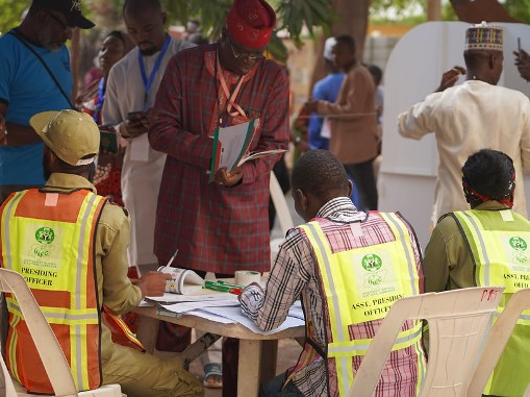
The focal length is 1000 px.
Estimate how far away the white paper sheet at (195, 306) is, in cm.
393.0
